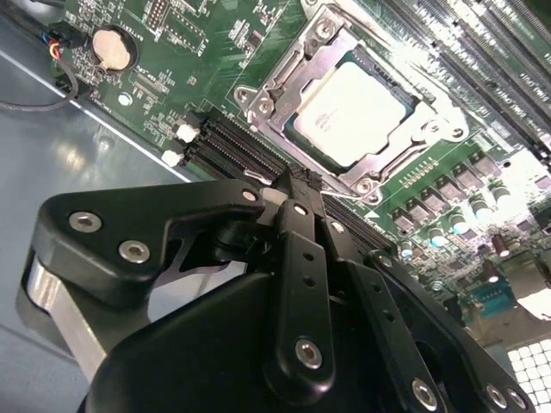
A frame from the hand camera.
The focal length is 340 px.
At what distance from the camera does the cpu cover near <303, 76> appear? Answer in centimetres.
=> 15.9 cm, roughly.
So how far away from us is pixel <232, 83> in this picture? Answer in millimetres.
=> Somewhere near 175 mm.
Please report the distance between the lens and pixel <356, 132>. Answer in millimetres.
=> The depth is 169 mm.
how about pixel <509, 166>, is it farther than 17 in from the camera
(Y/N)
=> N.
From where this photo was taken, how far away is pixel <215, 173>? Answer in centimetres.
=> 20.9 cm, roughly.
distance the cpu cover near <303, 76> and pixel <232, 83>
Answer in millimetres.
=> The distance is about 38 mm.
